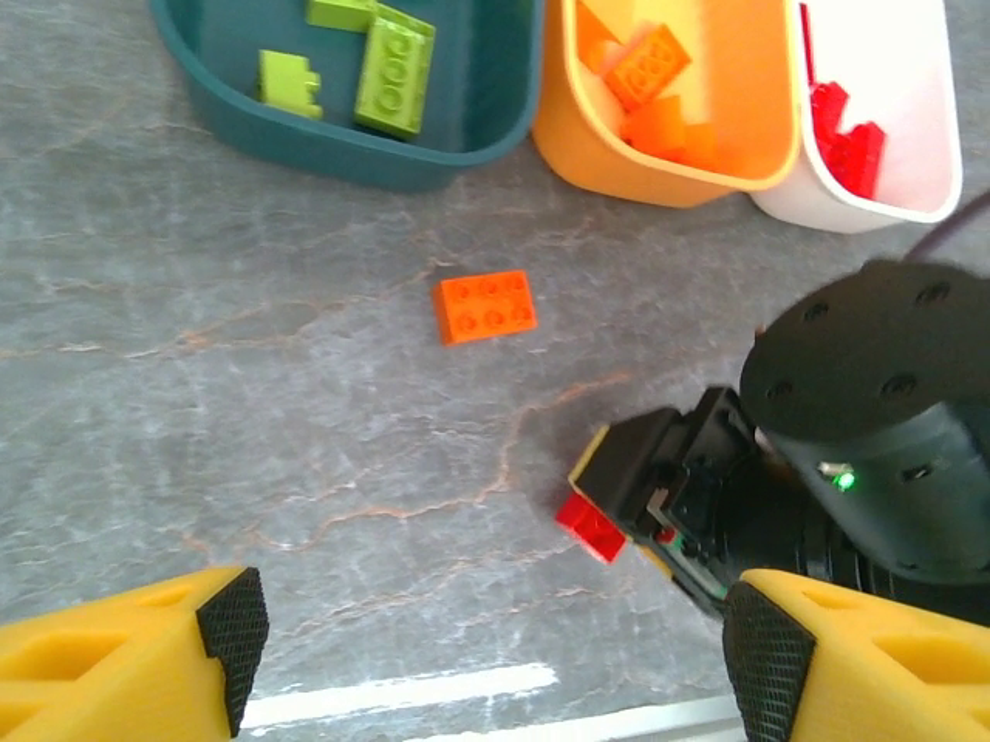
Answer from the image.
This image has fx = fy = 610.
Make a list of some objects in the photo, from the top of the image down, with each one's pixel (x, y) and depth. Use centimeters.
1. orange toy brick: [593, 34], 35.8 cm
2. white plastic bin: [893, 57], 47.0 cm
3. orange toy brick: [653, 62], 38.7 cm
4. orange plastic bin: [740, 79], 39.5 cm
5. green toy brick: [286, 82], 26.7 cm
6. teal plastic bin: [483, 87], 32.9 cm
7. green toy brick: [392, 91], 31.1 cm
8. orange toy brick: [658, 129], 35.8 cm
9. orange toy brick: [701, 153], 37.3 cm
10. orange toy brick: [488, 305], 31.4 cm

